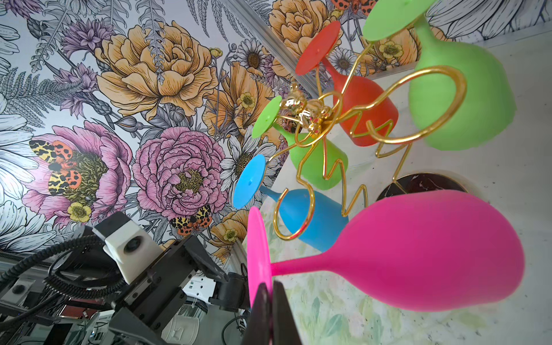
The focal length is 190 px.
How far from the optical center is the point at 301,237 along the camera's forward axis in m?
0.292

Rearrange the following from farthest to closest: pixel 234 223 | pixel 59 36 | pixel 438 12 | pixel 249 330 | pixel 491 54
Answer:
pixel 234 223 > pixel 59 36 > pixel 438 12 > pixel 491 54 > pixel 249 330

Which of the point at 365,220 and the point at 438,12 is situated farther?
the point at 438,12

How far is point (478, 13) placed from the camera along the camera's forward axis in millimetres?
388

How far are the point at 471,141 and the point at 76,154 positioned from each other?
2.955 ft

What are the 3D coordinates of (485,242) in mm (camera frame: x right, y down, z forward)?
(125, 32, 112)

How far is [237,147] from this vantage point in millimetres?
797

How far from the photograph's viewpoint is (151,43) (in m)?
0.614

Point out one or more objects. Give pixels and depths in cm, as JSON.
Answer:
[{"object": "pink stem", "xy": [299, 264], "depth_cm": 12.5}, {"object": "rack", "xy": [308, 113], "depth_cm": 20.7}]

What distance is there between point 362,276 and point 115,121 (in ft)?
2.553

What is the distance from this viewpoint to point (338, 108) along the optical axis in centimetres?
19.4

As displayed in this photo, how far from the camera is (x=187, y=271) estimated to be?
28.3cm

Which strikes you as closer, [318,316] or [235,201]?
[235,201]

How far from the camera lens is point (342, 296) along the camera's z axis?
405 millimetres

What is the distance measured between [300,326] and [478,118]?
47.4 cm

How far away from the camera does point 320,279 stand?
1.514 ft

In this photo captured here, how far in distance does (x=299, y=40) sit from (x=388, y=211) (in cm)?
76.4

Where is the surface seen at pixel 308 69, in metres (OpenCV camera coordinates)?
(0.050, -0.141, 0.257)
